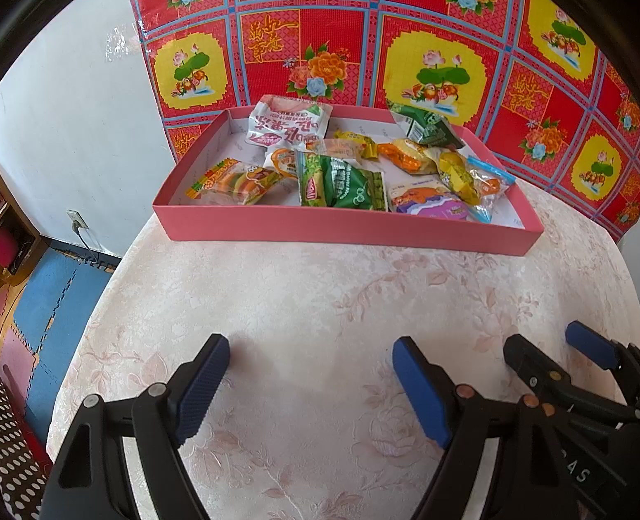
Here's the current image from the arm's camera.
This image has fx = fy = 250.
Compare the depth of pixel (x=126, y=103) and pixel (x=347, y=427). Which is farther?
It would be pixel (x=126, y=103).
how far is pixel (x=427, y=385) from pixel (x=460, y=234) in real life
No need to be exact.
Roughly 10 cm in a straight line.
Between pixel (x=427, y=385) and pixel (x=387, y=109), which is at greater depth?
Farther: pixel (x=387, y=109)
I want to know how far pixel (x=238, y=400) is from the camera. No need to be exact.
10 cm, roughly.
